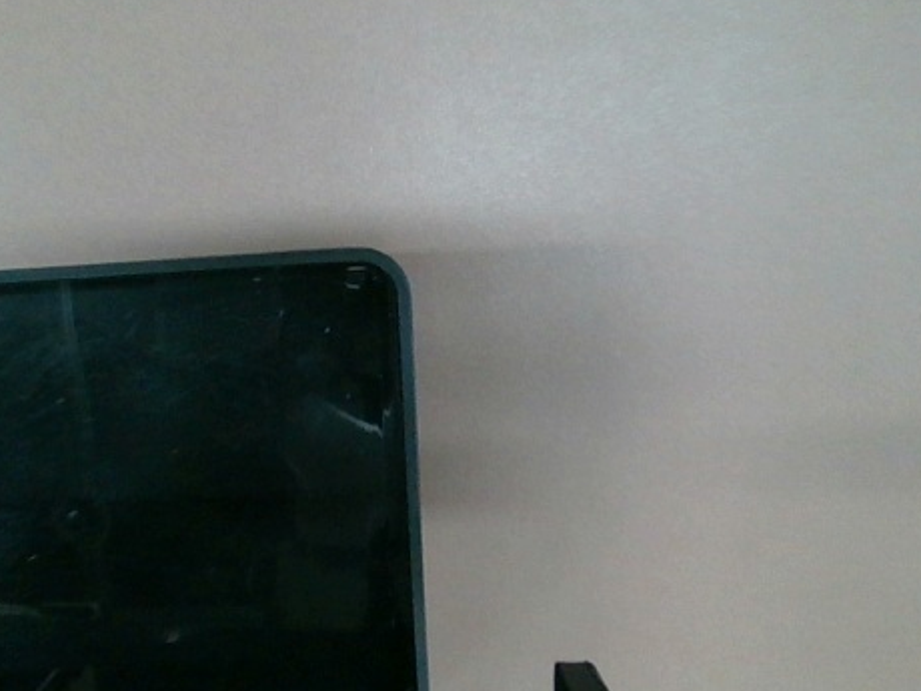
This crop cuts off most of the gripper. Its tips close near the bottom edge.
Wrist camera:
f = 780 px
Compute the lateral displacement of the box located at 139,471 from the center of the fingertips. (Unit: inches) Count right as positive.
-3.7
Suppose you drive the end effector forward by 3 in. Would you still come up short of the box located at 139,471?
yes
